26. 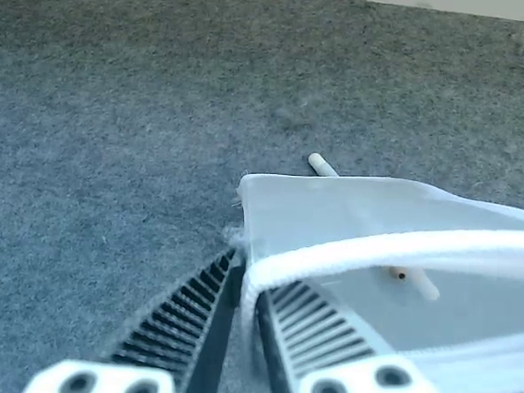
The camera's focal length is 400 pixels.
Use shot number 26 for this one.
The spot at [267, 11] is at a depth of 16.9 in.
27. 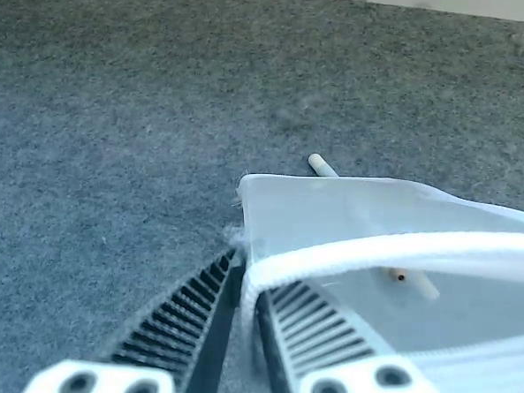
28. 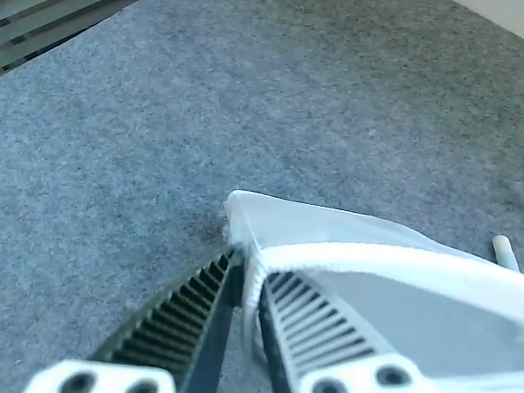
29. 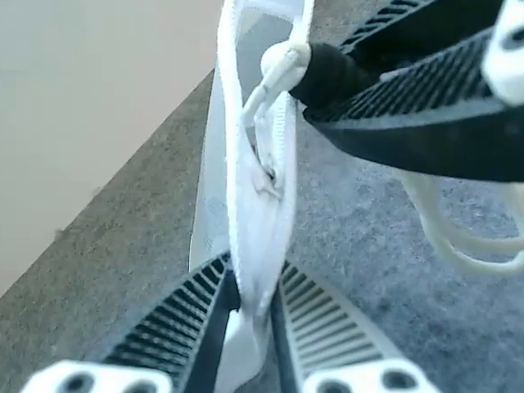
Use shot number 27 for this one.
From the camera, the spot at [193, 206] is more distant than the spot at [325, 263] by 8.2 in.
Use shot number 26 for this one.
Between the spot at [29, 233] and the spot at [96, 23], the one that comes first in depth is the spot at [29, 233].
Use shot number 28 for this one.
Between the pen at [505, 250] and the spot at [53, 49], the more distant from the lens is the spot at [53, 49].
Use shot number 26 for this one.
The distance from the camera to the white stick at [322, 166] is 13.0 in.
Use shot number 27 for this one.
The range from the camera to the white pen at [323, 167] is 13.0 in.
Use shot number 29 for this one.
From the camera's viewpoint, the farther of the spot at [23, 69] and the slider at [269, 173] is the spot at [23, 69].
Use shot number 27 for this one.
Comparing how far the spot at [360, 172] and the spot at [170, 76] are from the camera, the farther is the spot at [170, 76].
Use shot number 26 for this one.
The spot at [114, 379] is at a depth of 3.0 in.
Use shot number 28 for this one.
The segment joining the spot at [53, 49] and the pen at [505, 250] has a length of 17.9 in.
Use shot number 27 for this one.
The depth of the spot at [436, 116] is 14.1 in.
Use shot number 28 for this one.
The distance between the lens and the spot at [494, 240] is 12.3 in.
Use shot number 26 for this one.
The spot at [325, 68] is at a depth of 15.3 in.
